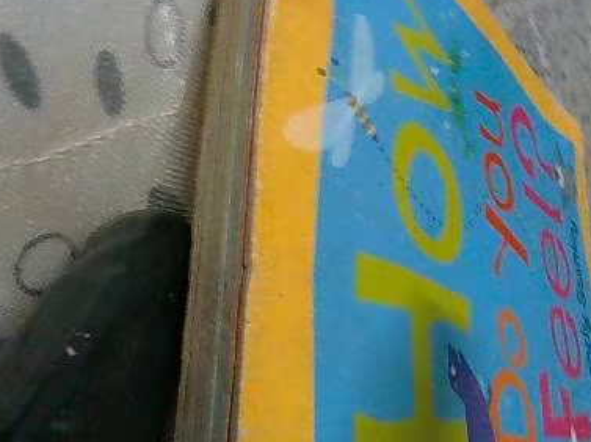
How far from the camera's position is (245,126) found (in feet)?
0.311

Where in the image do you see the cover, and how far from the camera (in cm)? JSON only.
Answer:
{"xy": [431, 281], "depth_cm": 12.5}

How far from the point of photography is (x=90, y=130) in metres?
0.094

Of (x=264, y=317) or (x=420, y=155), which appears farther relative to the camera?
(x=420, y=155)

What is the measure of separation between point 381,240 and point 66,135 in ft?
0.178

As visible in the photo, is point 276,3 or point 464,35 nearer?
point 276,3

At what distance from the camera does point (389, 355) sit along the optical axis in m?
0.108

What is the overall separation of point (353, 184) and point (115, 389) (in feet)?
0.176

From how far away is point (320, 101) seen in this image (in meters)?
0.107

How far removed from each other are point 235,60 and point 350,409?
5.7 cm

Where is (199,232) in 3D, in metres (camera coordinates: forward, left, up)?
(0.092, 0.013, -0.002)

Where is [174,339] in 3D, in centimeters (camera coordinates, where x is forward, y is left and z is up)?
(8.9, 1.6, -1.6)

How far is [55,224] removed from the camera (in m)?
0.088

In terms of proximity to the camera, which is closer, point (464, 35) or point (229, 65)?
point (229, 65)

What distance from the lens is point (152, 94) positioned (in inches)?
3.90

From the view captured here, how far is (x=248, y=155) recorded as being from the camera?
93 mm

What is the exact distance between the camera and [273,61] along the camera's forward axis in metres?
0.100

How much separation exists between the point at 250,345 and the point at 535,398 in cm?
10.4
